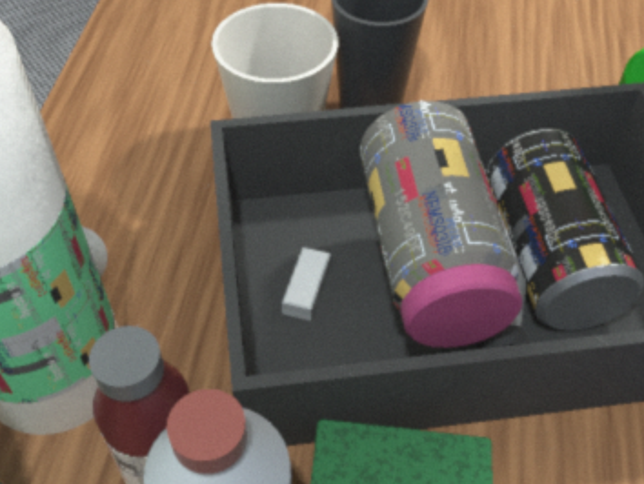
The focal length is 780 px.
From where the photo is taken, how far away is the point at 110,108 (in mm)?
630

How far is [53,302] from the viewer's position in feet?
1.229

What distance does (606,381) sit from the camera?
0.442 metres

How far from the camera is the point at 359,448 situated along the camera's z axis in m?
0.408

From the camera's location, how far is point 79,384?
16.91 inches

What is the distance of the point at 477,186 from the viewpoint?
43.4 centimetres

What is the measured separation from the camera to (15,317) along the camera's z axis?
0.363 meters

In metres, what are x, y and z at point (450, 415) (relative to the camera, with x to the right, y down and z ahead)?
(0.074, 0.101, 0.449)

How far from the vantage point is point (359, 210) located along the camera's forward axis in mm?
562

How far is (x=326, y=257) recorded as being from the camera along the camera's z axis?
515mm
